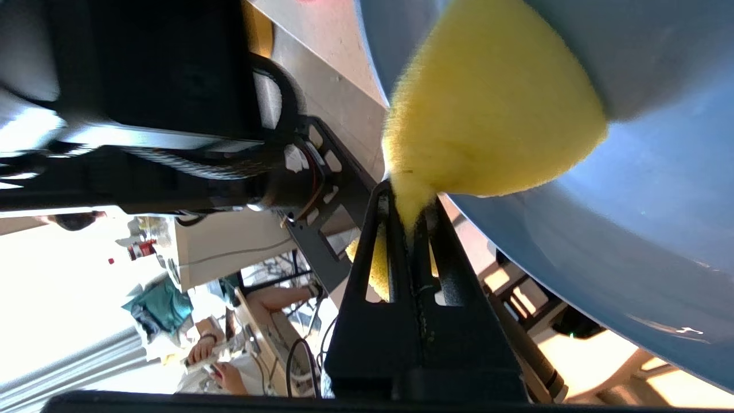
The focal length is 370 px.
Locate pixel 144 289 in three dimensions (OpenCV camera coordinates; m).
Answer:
(-2.391, 0.865, 3.931)

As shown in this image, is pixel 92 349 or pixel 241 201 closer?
pixel 241 201

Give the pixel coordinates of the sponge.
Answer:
[487, 115]

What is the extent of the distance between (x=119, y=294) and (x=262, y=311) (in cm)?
282.9

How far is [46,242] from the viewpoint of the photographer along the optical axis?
3.25 m

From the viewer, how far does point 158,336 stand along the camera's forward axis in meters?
4.09

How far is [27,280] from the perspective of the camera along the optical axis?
3291mm

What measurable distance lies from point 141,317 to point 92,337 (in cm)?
58.3

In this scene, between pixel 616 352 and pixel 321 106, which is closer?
pixel 616 352

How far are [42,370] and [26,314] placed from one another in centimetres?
76.3

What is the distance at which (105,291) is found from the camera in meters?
3.77

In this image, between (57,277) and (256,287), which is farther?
(57,277)

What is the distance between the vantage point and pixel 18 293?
330.0cm

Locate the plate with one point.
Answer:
[659,201]

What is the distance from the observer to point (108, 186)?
312 millimetres

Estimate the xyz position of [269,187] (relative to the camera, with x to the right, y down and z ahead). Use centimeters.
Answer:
(-11.8, -2.5, 44.2)

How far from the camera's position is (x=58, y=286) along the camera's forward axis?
3.48m

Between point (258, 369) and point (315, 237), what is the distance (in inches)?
68.74

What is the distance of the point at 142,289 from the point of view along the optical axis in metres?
3.98
